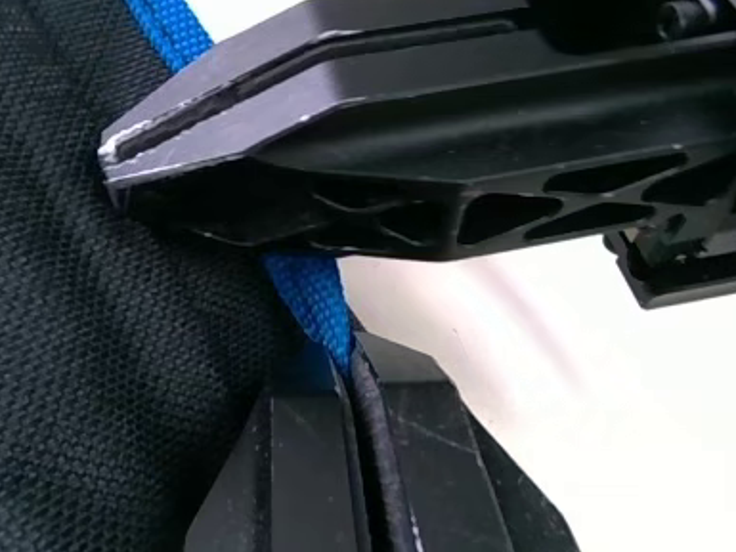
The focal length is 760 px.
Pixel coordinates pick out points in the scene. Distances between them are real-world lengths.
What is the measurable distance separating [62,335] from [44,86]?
36 millimetres

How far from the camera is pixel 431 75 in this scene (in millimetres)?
80

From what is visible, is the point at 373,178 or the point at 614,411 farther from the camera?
the point at 614,411

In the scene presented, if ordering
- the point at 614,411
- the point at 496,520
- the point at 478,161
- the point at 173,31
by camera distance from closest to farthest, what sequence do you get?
the point at 496,520 < the point at 478,161 < the point at 173,31 < the point at 614,411

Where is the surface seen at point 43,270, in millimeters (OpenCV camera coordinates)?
(-37, -1, 83)

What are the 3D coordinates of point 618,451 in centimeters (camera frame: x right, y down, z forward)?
(5.1, 3.6, 16.1)

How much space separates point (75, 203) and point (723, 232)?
0.085 meters

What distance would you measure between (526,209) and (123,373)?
5.1 cm

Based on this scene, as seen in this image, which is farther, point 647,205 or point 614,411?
point 614,411

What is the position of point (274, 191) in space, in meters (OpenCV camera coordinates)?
(-0.011, -0.010, 0.087)

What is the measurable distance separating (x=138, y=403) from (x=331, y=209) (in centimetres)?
3.1

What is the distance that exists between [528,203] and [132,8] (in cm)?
6.4

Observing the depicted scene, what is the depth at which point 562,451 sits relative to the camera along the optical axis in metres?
0.150

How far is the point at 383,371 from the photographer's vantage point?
3.07 inches

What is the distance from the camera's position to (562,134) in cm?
8.6

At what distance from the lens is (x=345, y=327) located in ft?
0.303

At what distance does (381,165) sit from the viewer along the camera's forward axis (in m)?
0.082

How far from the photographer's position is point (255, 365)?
0.303ft

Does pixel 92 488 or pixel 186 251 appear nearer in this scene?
pixel 92 488

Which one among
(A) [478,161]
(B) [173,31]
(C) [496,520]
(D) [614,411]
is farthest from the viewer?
(D) [614,411]

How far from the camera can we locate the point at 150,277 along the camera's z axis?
9.0cm

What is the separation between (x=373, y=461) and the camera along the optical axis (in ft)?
0.228
